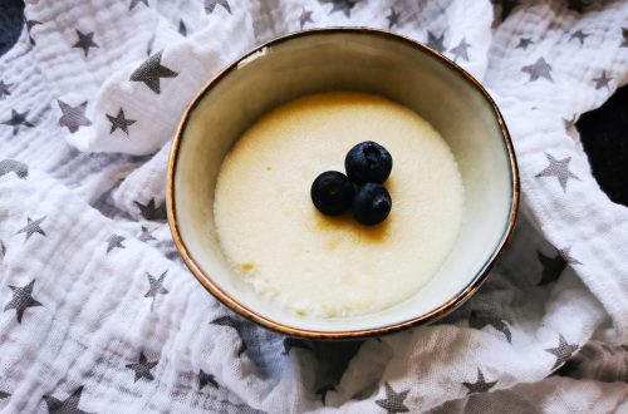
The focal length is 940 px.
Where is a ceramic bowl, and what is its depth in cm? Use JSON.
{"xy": [346, 73], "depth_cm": 36.7}
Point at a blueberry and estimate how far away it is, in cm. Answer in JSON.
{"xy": [368, 163], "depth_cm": 33.1}
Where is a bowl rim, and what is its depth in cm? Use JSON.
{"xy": [339, 333], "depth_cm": 30.4}
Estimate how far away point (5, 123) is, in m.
0.406
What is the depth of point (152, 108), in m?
0.385
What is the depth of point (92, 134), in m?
0.386
